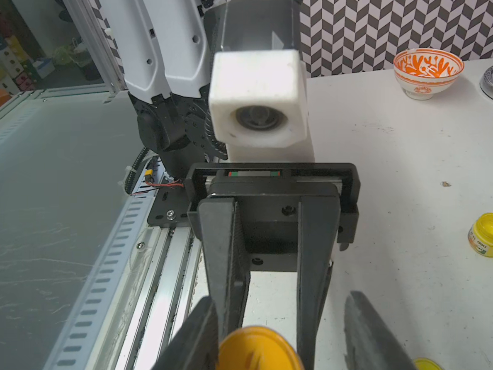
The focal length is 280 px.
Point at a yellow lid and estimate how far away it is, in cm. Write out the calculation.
Pixel: (258, 360)
Edges: (218, 357), (298, 357)
Span in pixels = 298 - 218 = 80 px
Real span: about 2.6 cm
Depth = focal length * real span / span in pixels = 280 * 2.6 / 80 = 9.1 cm
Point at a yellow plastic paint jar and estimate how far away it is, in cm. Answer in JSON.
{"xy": [490, 234], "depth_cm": 28.9}
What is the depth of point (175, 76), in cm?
25.1
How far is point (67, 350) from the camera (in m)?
0.277
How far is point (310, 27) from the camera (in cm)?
59.4
